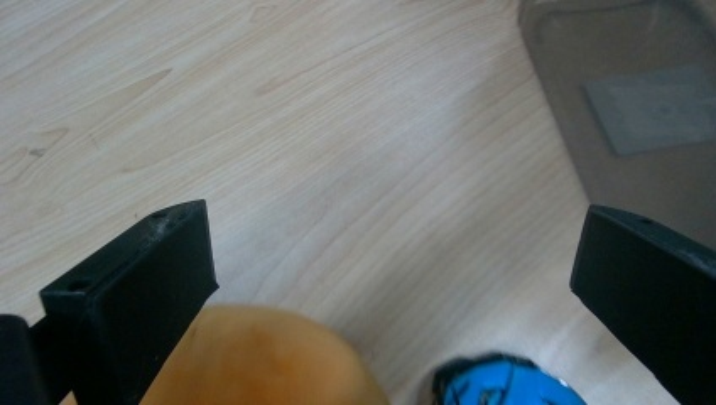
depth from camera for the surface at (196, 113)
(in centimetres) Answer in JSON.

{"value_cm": 22.8}

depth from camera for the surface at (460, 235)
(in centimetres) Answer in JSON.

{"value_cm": 19.2}

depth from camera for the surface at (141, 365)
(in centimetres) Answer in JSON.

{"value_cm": 6.3}

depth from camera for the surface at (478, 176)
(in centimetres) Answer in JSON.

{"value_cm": 20.4}

